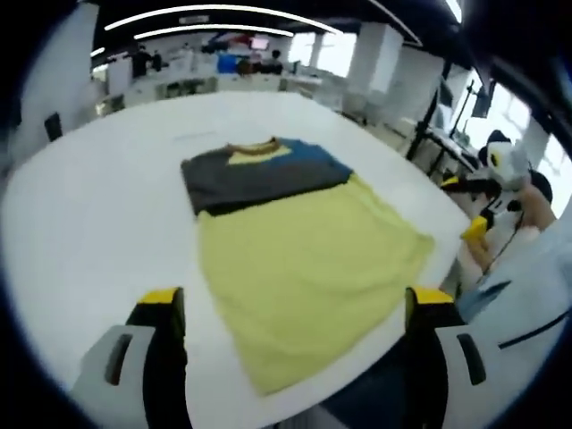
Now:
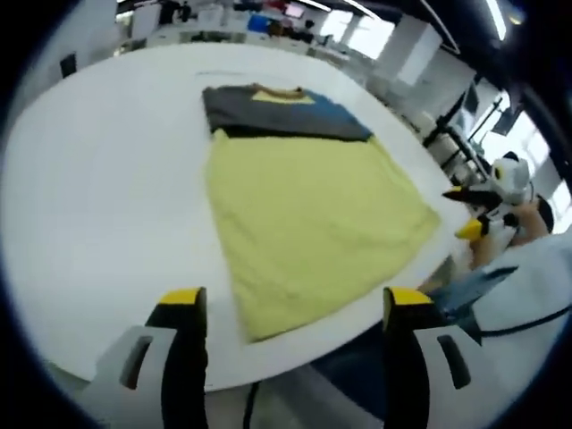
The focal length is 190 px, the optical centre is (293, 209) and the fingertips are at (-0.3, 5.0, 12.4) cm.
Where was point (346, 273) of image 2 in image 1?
[338, 328]
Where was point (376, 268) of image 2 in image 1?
[368, 314]
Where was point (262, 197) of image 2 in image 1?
[251, 274]
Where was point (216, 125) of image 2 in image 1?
[199, 207]
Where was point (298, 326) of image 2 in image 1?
[301, 379]
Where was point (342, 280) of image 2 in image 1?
[335, 334]
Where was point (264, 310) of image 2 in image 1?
[269, 369]
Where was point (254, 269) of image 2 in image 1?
[254, 339]
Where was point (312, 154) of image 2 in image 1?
[293, 215]
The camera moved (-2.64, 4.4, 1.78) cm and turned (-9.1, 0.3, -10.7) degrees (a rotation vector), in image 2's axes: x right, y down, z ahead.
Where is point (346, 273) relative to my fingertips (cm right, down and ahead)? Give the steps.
Same point in image 1: (338, 328)
Lens distortion: large, but it mostly cancels out here
With the camera's turn undone = (338, 328) rotated by (9.1, -0.3, 10.7) degrees = (315, 295)
Disparity in x = 315 - 346 = -31 px
Pixels from centre = 315 - 293 = 22 px
Depth = (focal length × move right - pixels from centre × move ahead) / disparity = (190 × (-2.64) - 22 × 1.78) / (-31) = (-501.6 - 39.16) / (-31) = -540.76 / (-31) = 17.4 cm
Right of the camera ≈ 5.2 cm
Down from the camera ≈ 6.4 cm
Offset = (right, down, depth) - fingertips = (5.2, 6.4, 17.4) - (-0.3, 5.0, 12.4) = (5.5, 1.4, 5.0) cm
Between the fingers? no
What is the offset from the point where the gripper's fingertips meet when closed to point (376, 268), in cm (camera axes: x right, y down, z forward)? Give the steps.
Same point in image 1: (368, 314)
Lens distortion: large, but it mostly cancels out here
With the camera's turn undone = (368, 314) rotated by (9.1, -0.3, 10.7) degrees = (345, 288)
Disparity in x = 345 - 376 = -31 px
Pixels from centre = 345 - 293 = 52 px
Depth = (focal length × move right - pixels from centre × move ahead) / disparity = (190 × (-2.64) - 52 × 1.78) / (-31) = (-501.6 - 92.56) / (-31) = -594.16 / (-31) = 19.2 cm
Right of the camera ≈ 9.4 cm
Down from the camera ≈ 6.7 cm
Offset = (right, down, depth) - fingertips = (9.4, 6.7, 19.2) - (-0.3, 5.0, 12.4) = (9.7, 1.7, 6.8) cm
Between the fingers? no
